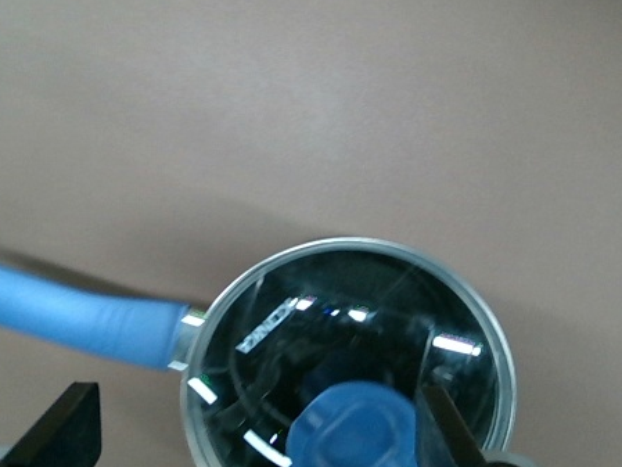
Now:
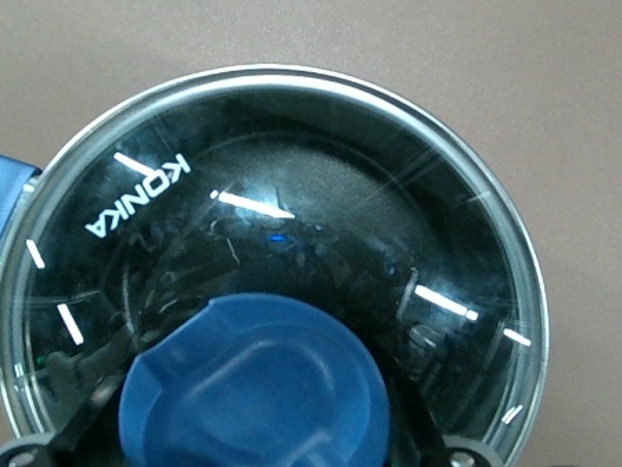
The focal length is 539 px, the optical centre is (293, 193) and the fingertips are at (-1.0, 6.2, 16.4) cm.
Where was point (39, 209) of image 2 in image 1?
[204, 339]
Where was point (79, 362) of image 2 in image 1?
[216, 413]
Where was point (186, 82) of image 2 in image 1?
[284, 254]
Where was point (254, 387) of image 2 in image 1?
[352, 430]
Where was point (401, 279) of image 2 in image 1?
[422, 337]
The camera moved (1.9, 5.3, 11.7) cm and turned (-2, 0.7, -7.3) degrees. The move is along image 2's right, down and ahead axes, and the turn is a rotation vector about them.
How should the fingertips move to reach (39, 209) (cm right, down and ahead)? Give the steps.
In image 1: (204, 339)
Lens distortion: small
Corrected for the turn = (204, 339) rotated by (2, -0.7, 7.3) degrees = (181, 307)
Parallax in x = 181 - 39 = 142 px
Pixels from centre = 181 - 293 = -112 px
Depth = (focal length × move right - pixels from centre × move ahead) / parallax = (539 × 1.9 - (-112) × 11.7) / 142 = (1024.1 - (-1310.4)) / 142 = 2334.5 / 142 = 16.4 cm
Right of the camera = (x - centre x) × depth / focal length = (39 - 293) × 16.4 / 539 = -7.7 cm
Down from the camera = (y - centre y) × depth / focal length = (209 - 193) × 16.4 / 539 = 0.5 cm
Offset = (right, down, depth) - fingertips = (-7.7, 0.5, 16.4) - (-1.0, 6.2, 16.4) = (-6.7, -5.7, 0.0) cm
Would closing now pinch that exact spot? no
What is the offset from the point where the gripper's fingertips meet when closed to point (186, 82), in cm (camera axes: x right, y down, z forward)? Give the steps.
In image 1: (284, 254)
Lens distortion: small
Corrected for the turn = (284, 254) rotated by (2, -0.7, 7.3) degrees = (271, 233)
Parallax in y = 233 - 82 = 151 px
Pixels from centre = 233 - 193 = 40 px
Depth = (focal length × move down - pixels from centre × move ahead) / parallax = (539 × 5.3 - 40 × 11.7) / 151 = (2856.7 - 468) / 151 = 2388.7 / 151 = 15.8 cm
Right of the camera = (x - centre x) × depth / focal length = (186 - 293) × 15.8 / 539 = -3.1 cm
Down from the camera = (y - centre y) × depth / focal length = (82 - 193) × 15.8 / 539 = -3.3 cm
Offset = (right, down, depth) - fingertips = (-3.1, -3.3, 15.8) - (-1.0, 6.2, 16.4) = (-2.1, -9.5, -0.6) cm
Would closing now pinch that exact spot? no
